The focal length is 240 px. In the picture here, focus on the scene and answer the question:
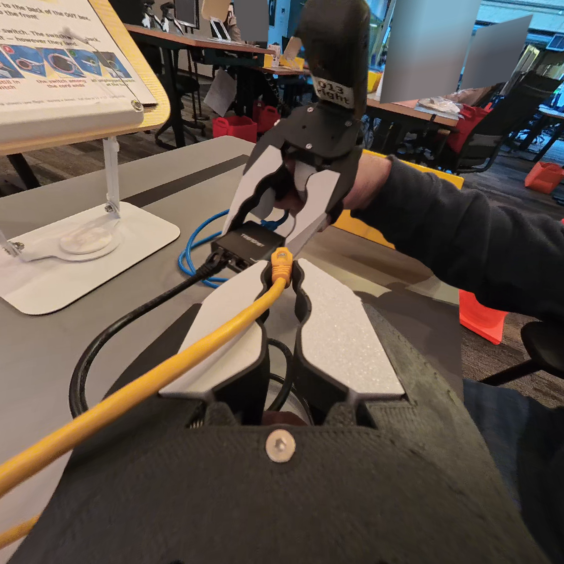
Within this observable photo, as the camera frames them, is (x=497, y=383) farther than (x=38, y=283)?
Yes

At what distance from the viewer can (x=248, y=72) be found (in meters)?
2.677

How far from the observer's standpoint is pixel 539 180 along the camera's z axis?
3191 mm

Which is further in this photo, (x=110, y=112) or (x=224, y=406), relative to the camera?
(x=110, y=112)

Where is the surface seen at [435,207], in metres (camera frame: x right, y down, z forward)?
(0.188, -0.091, 0.289)

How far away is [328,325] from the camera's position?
0.275 feet

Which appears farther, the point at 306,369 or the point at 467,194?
the point at 467,194

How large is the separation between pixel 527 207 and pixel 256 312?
4.092m

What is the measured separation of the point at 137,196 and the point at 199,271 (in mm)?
396

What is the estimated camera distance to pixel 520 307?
306 millimetres

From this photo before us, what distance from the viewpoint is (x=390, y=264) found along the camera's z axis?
0.430 meters

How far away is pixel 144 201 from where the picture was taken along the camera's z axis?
462mm

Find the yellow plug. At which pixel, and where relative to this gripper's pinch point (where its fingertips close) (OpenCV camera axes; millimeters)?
(282, 264), offset (0, 1, -14)

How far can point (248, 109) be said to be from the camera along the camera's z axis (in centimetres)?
302.6

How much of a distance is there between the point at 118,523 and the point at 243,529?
0.069ft

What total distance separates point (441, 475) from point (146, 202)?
54.3 cm

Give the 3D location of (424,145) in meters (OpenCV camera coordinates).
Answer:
(1.281, -1.233, 2.134)

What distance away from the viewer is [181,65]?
15.872 feet
